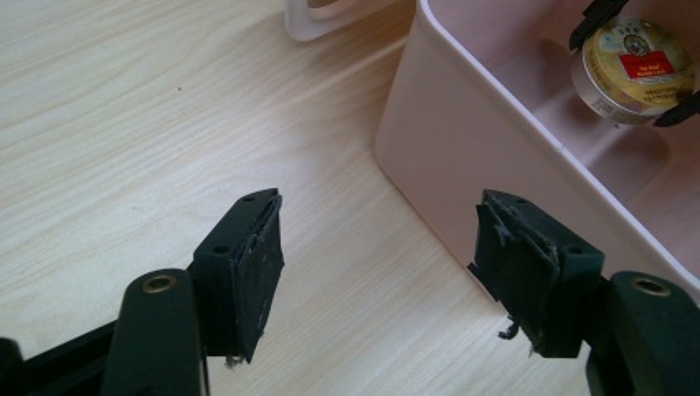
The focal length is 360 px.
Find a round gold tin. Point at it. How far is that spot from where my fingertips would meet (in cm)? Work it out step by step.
Where the fingertips would meet: pixel (380, 221), depth ≈ 11.4 cm
Round gold tin: pixel (633, 73), depth ≈ 22.4 cm
Ahead = object depth − fingertip depth = 22.4 − 11.4 = 11.0 cm
Right of the fingertips ≈ 16.9 cm
Down from the fingertips ≈ -8.6 cm
Straight-line distance = √(ahead² + right² + down²) = √(11.0² + 16.9² + (-8.6)²) = 21.9 cm
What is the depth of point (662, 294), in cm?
6.2
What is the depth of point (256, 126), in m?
0.25
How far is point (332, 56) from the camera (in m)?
0.28
